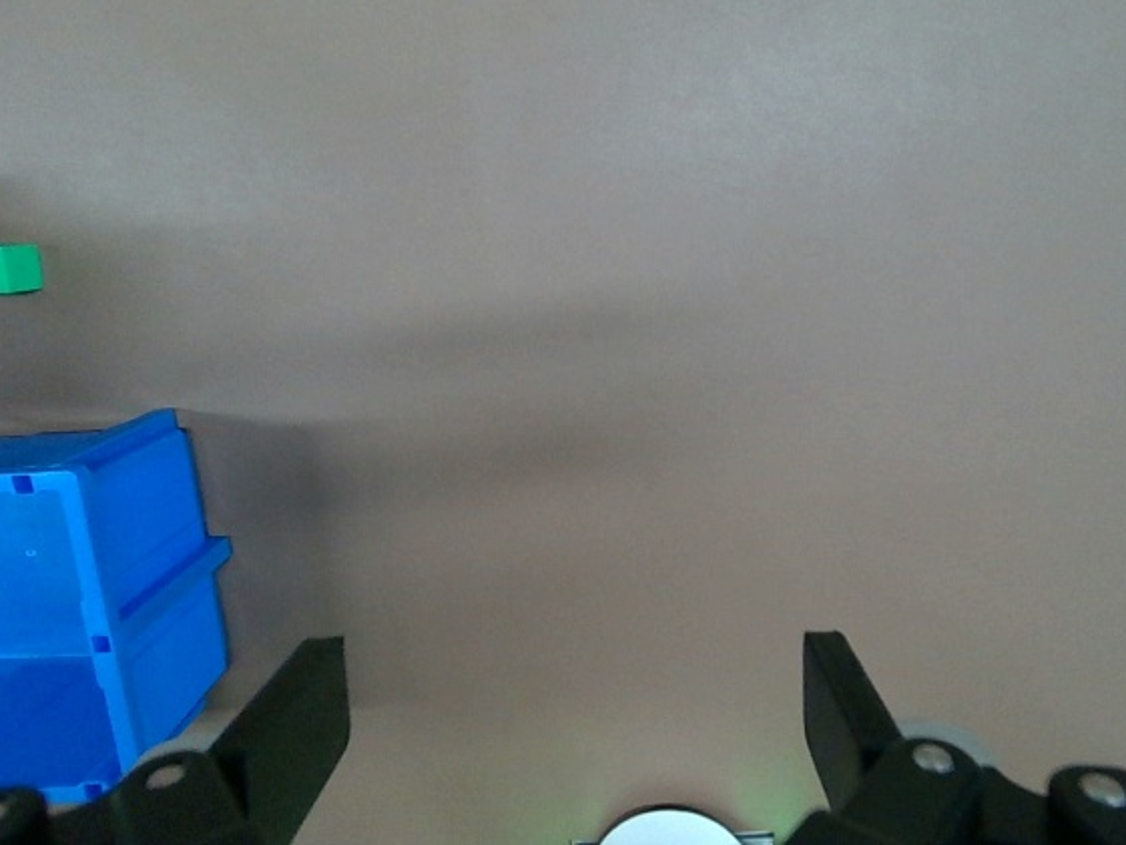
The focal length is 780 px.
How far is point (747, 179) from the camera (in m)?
0.572
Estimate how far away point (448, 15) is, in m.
0.555
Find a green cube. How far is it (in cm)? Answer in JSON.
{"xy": [11, 265], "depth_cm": 57.5}
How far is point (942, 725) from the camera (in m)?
0.665
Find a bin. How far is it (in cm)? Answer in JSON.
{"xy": [91, 607], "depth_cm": 51.3}
